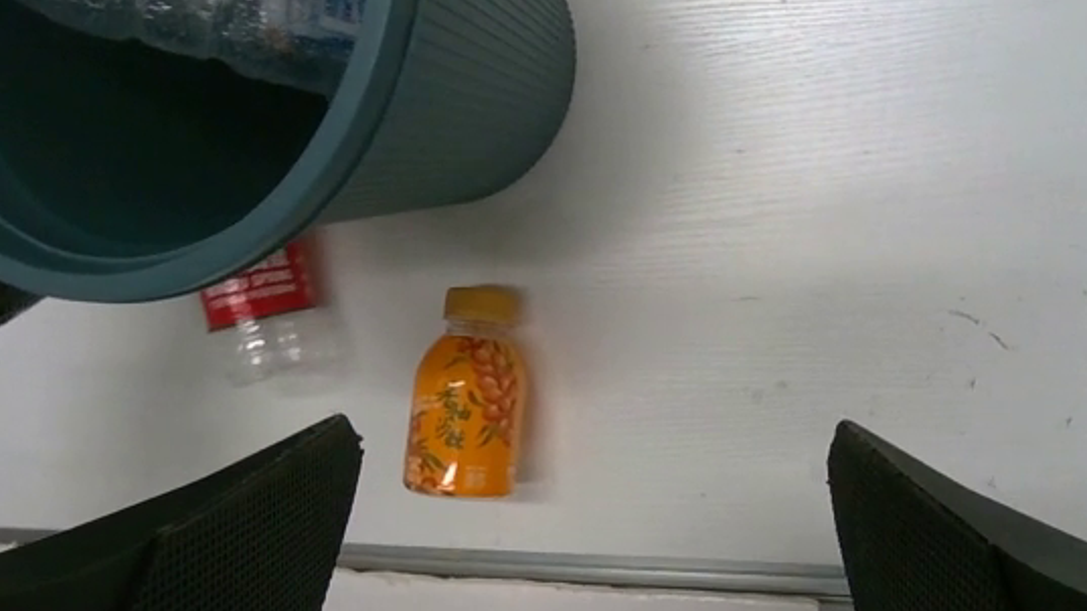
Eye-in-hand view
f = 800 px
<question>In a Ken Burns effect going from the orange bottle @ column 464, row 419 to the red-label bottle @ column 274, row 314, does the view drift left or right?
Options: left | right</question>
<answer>left</answer>
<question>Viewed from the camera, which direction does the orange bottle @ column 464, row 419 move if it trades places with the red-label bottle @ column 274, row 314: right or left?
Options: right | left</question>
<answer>left</answer>
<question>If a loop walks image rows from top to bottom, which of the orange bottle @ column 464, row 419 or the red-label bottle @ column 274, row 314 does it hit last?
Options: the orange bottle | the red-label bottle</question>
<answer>the orange bottle</answer>
